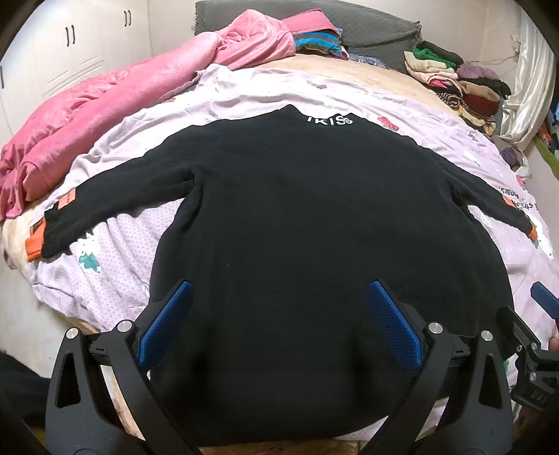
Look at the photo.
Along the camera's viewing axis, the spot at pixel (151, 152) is 0.284 m out.
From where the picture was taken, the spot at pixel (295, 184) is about 0.238 m away.
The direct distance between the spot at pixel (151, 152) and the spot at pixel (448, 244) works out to 0.434 m.
